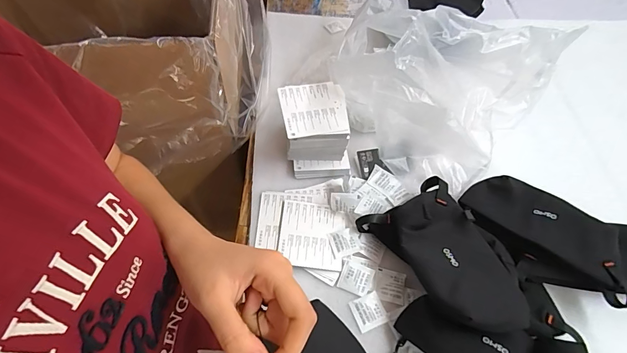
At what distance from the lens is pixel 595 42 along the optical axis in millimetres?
746

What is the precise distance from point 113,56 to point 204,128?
0.506 feet

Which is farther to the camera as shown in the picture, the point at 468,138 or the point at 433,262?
the point at 468,138

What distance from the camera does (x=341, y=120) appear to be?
506 millimetres

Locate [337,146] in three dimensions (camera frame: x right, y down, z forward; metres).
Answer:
(0.036, -0.046, 0.527)

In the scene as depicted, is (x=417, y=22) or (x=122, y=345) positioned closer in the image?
(x=122, y=345)

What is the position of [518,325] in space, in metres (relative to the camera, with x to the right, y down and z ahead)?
(0.215, 0.157, 0.372)

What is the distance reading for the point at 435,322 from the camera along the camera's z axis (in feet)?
1.34

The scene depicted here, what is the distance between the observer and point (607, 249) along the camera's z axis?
0.45m

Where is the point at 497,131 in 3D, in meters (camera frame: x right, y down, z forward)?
(0.300, -0.075, 0.576)

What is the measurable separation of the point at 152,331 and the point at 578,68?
2.820ft

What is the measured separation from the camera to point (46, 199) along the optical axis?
192mm

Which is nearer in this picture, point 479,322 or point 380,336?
point 479,322

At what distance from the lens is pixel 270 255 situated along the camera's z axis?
23.8cm

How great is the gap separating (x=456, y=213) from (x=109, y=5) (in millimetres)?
899

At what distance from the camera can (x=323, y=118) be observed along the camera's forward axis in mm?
511

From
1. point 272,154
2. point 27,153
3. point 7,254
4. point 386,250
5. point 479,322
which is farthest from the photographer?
point 272,154

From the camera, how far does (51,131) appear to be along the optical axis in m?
0.22

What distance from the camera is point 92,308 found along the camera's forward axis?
0.20 m

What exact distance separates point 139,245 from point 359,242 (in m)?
0.32

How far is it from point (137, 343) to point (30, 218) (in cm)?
10.8

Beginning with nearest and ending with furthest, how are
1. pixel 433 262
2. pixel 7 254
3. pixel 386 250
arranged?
1. pixel 7 254
2. pixel 433 262
3. pixel 386 250

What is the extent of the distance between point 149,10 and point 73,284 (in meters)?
0.82
